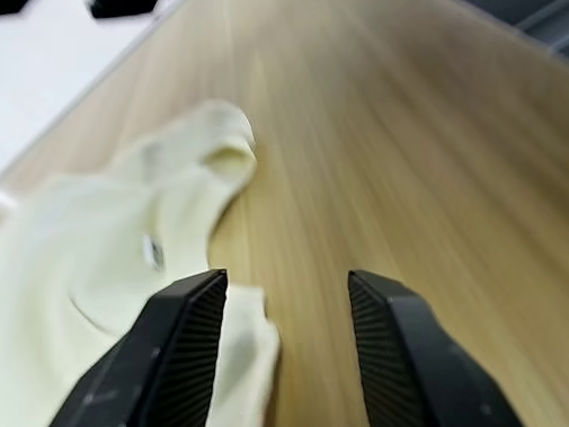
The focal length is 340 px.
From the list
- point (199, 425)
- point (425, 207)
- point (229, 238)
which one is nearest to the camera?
point (199, 425)

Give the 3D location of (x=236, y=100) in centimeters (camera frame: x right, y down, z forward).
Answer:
(-3.9, -8.9, 27.8)

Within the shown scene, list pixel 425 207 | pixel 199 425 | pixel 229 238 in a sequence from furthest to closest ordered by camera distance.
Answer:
pixel 229 238 → pixel 425 207 → pixel 199 425

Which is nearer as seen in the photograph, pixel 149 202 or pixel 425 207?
pixel 425 207

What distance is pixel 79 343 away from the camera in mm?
173

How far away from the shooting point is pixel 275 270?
0.152 m

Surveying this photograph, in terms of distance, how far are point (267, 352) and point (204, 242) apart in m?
0.077

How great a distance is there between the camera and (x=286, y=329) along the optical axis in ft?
0.428

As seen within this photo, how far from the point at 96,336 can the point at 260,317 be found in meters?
0.095

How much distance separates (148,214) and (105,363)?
16.3 cm

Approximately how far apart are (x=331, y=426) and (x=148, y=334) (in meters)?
0.070

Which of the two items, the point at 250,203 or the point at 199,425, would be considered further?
the point at 250,203

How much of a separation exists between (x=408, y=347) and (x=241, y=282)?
0.354ft

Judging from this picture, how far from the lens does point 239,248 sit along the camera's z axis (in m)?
0.173

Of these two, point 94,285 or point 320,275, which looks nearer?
point 320,275

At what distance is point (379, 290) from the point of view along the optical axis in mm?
80

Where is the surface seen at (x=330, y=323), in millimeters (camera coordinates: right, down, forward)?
(17, 41, 122)

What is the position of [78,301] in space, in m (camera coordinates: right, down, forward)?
(-0.119, 0.051, 0.192)

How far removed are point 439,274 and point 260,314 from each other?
0.229 ft

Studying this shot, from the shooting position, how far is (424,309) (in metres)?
0.070

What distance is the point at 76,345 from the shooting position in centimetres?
17.2

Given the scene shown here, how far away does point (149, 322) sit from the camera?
66 mm

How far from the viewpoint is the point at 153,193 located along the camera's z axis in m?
0.221
